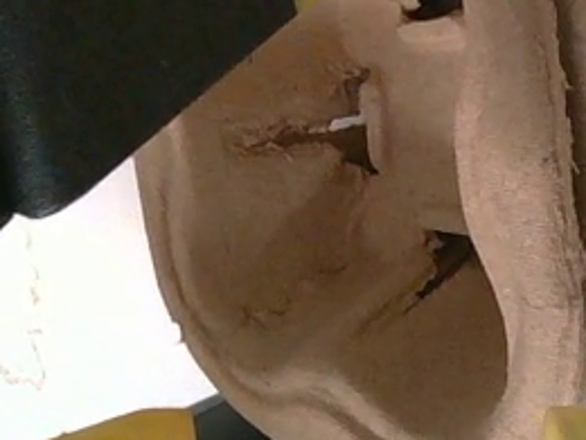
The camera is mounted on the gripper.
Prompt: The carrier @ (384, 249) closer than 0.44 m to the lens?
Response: yes

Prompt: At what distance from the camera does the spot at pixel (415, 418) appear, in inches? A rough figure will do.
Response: 5 in

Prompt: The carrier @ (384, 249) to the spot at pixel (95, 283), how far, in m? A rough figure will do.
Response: 0.16 m

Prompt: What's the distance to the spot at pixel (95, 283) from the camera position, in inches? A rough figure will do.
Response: 12 in

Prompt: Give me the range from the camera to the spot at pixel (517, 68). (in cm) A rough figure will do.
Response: 10 cm

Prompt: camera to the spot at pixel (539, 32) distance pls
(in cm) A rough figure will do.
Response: 10 cm

